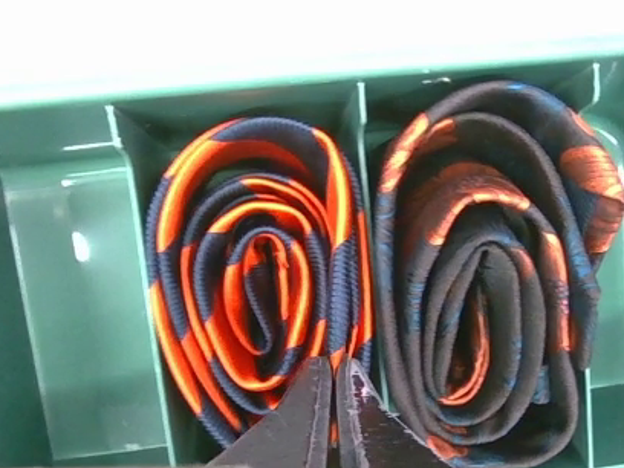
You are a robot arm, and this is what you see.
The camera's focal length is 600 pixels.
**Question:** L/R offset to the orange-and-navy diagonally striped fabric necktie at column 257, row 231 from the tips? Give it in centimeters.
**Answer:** 2.2 cm left.

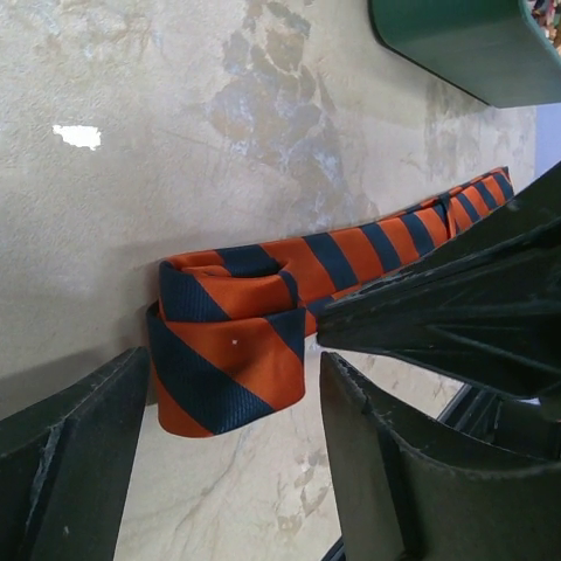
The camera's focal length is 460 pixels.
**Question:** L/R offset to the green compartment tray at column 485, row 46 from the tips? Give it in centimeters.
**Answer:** 14.9 cm right.

